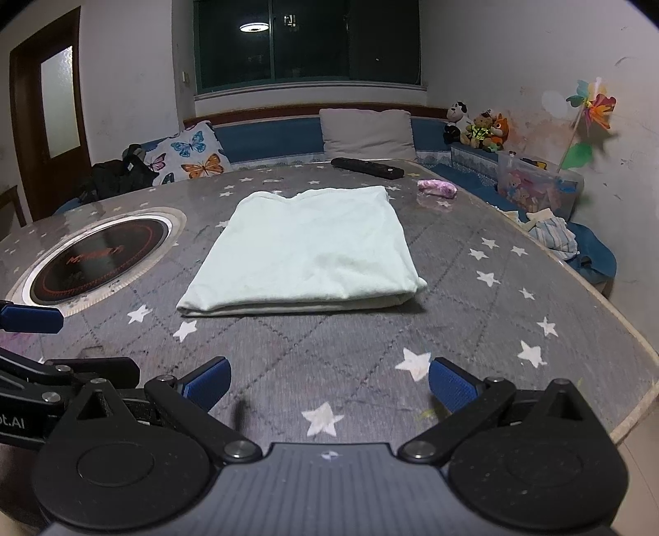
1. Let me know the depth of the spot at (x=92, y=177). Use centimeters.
The spot at (x=92, y=177) sits about 129.7 cm away.
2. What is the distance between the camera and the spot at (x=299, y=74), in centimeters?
It's 223.9 cm away.
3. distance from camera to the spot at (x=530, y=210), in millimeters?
It's 1189 mm away.
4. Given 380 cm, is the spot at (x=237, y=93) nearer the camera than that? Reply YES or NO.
YES.
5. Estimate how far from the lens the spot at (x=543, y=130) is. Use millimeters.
About 1204 mm.
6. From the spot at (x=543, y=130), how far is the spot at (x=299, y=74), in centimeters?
My estimate is 203.1 cm.
